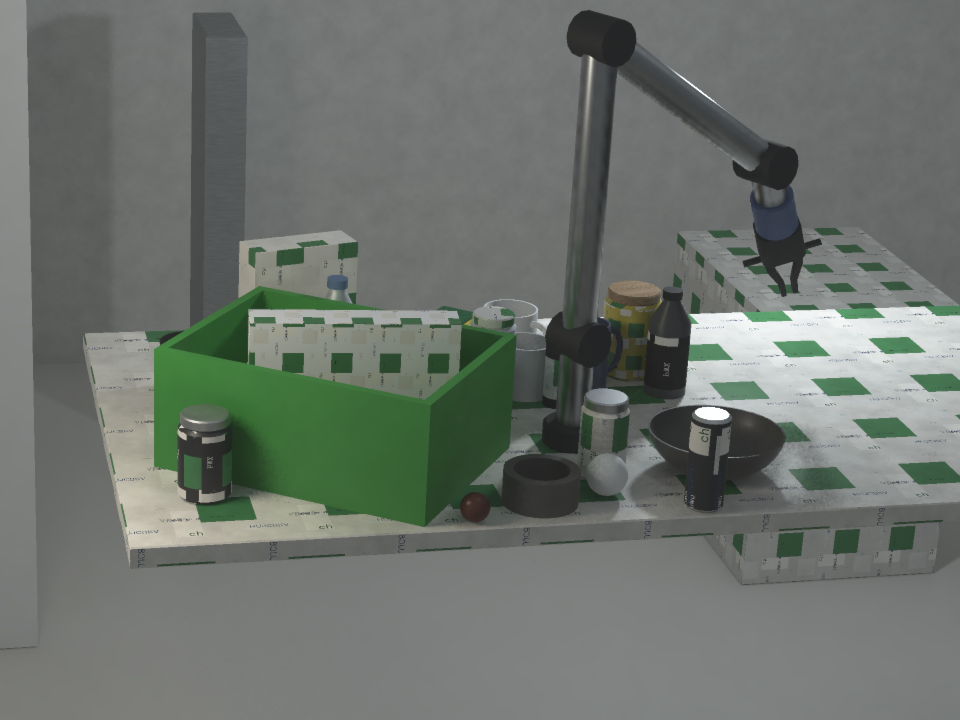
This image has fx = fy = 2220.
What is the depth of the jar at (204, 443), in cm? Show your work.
Actual span ≈ 13.0 cm
Edge pixels: (204, 404), (204, 504)
Span in pixels = 504 - 404 = 100 px
Depth = focal length × actual span / span in pixels = 2220 × 13.0 / 100 = 288.6 cm
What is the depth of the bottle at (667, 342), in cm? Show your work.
Actual span ≈ 16.9 cm
Edge pixels: (663, 398), (673, 287)
Span in pixels = √((673 - 663)² + (398 - 287)²) = 111 px
Depth = focal length × actual span / span in pixels = 2220 × 16.9 / 111 = 338.0 cm
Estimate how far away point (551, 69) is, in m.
5.704
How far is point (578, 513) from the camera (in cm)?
293.8
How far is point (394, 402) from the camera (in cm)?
283.1
